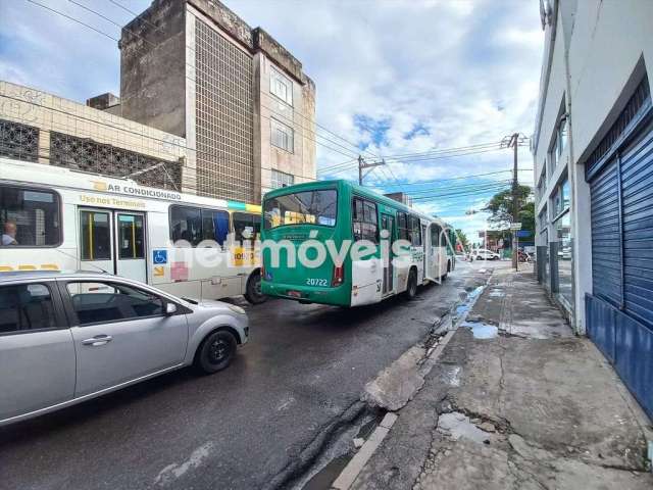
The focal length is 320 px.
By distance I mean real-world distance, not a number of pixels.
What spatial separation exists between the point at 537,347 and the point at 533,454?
3.30m

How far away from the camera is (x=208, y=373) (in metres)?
4.35

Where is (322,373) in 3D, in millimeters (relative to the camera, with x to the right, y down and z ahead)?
(-51, 1832, 4512)

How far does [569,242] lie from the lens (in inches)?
262

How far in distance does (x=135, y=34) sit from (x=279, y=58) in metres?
7.98

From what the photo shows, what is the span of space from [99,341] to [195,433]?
4.42ft

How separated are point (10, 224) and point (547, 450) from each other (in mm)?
7802

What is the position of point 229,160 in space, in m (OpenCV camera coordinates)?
(-5.33, -4.60, 17.25)

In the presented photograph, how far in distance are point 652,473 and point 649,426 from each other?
78cm

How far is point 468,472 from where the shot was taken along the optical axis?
2.50m

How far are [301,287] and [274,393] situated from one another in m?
2.93

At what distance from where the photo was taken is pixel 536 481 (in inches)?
94.2

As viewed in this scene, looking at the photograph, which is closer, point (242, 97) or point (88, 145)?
point (88, 145)

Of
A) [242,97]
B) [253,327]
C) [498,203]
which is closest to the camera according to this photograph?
[253,327]

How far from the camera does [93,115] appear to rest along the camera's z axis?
11898 mm

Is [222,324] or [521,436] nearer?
[521,436]

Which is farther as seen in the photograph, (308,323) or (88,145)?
(88,145)

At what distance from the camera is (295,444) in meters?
2.94

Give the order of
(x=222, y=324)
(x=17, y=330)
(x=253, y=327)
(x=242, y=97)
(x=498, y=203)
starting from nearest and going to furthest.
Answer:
(x=17, y=330), (x=222, y=324), (x=253, y=327), (x=242, y=97), (x=498, y=203)

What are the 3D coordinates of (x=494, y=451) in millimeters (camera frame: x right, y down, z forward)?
(1456, 1793, 2736)

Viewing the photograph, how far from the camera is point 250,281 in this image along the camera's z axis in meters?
9.34

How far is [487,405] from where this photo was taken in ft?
11.5

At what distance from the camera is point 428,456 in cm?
271
